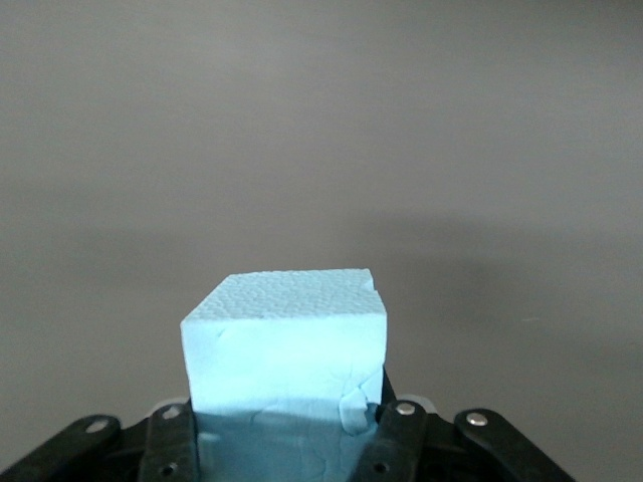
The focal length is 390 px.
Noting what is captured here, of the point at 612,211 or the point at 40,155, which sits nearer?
the point at 612,211

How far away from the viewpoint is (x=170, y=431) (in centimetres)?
10.5

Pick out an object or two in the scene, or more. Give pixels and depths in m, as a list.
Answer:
- blue block [286,347]: 0.118 m

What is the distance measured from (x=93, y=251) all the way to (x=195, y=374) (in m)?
0.415

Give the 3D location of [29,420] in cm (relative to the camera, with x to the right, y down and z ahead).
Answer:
(-41.1, 24.4, 53.8)

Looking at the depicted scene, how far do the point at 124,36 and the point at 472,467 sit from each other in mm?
460

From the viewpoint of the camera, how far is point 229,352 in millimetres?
117

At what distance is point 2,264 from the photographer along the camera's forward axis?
1.548 feet

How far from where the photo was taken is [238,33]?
0.379m

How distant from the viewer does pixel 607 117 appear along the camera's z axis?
0.377m

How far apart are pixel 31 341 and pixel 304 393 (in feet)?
1.775

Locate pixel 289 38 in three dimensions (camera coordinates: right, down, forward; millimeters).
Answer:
(-34, -201, 377)

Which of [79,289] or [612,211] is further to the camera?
[79,289]

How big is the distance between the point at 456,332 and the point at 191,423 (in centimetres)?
39.7

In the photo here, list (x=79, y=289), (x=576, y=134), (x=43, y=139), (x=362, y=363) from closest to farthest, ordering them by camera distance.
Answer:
(x=362, y=363)
(x=576, y=134)
(x=43, y=139)
(x=79, y=289)

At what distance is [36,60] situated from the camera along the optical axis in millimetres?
400

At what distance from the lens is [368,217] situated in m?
0.423

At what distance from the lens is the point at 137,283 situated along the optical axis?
46.6cm
